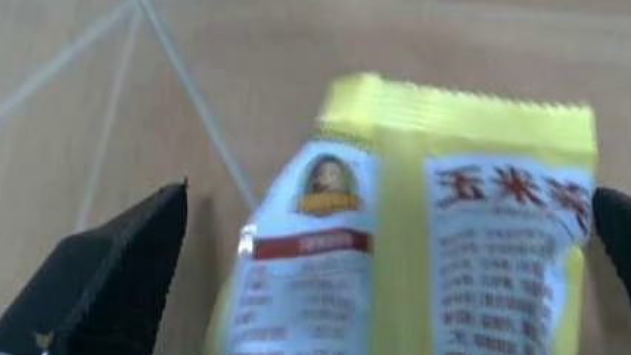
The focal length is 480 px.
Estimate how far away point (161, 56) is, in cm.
15.1
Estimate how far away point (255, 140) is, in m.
0.139
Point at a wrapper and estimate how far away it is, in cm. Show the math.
Location: (394, 335)
Edge pixels: (223, 292), (580, 292)
Size in the image = 580 - 223 = 357 px
Actual size ≈ 8.7 cm
Distance from the camera = focal length × actual size / size in the image = 480 × 8.7 / 357 = 11.7 cm
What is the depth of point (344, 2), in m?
0.149
